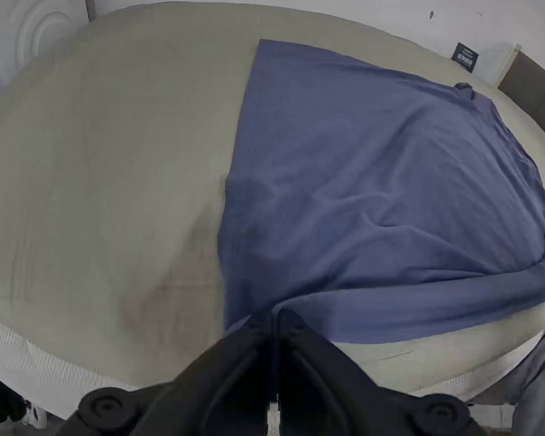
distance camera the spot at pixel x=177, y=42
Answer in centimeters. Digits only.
34.8
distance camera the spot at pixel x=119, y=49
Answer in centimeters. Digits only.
33.2
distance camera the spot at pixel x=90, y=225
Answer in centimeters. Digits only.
15.9
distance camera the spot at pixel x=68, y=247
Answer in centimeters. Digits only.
14.7
